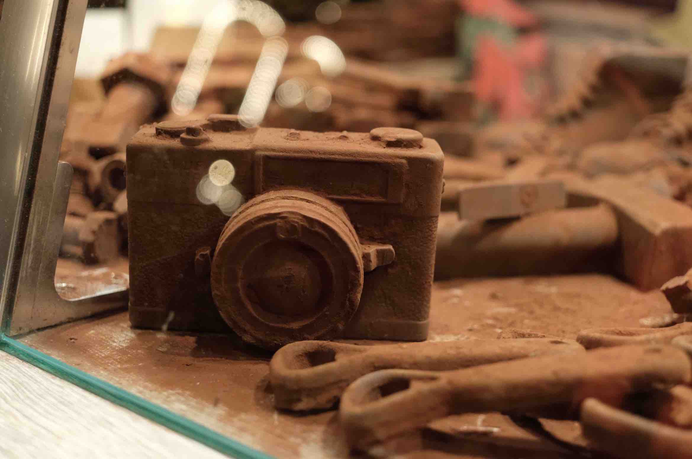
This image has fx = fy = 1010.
<question>Compute the depth of the chocolate camera sculpture seen at (x=284, y=231) in camera coordinates. (Unit: millimeters)</question>
<answer>349</answer>
<question>The chocolate camera sculpture seen at (x=284, y=231) length? (Unit: millimeters)</question>
<answer>112</answer>
